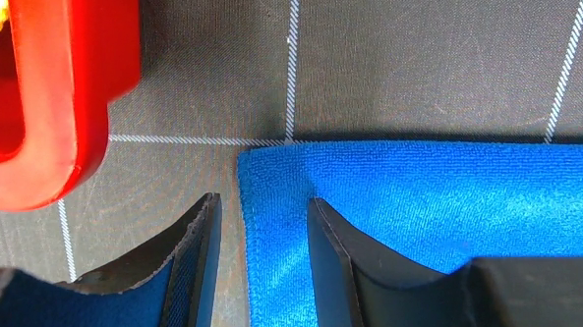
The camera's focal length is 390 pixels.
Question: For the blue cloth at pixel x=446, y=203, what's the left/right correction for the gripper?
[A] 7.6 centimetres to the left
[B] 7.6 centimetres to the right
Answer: B

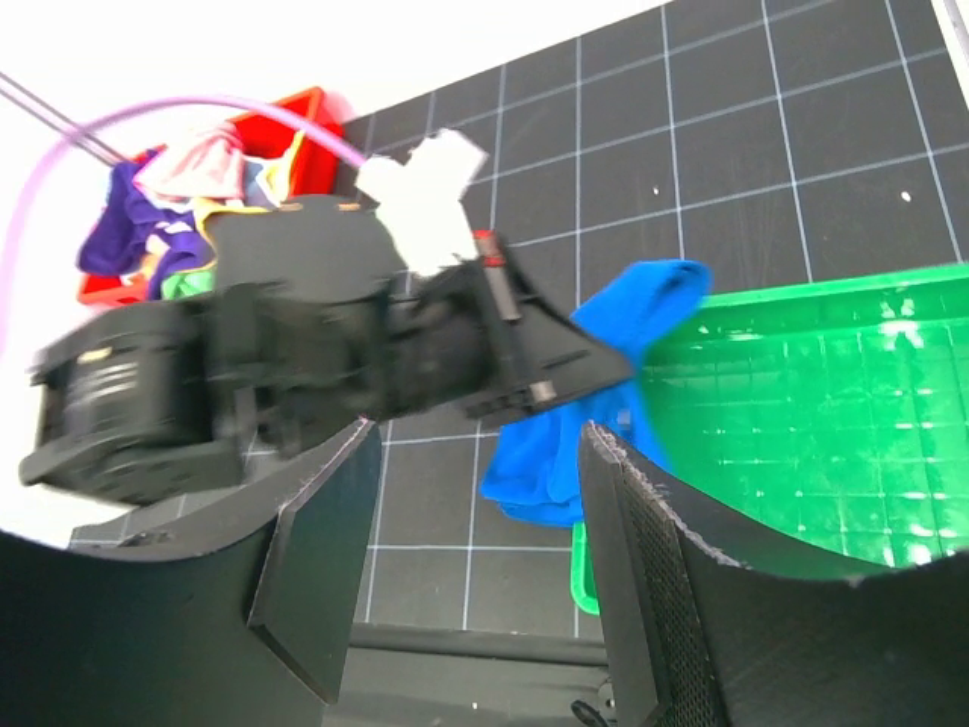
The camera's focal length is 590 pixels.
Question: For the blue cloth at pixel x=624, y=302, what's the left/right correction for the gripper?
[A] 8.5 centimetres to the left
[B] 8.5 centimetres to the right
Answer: B

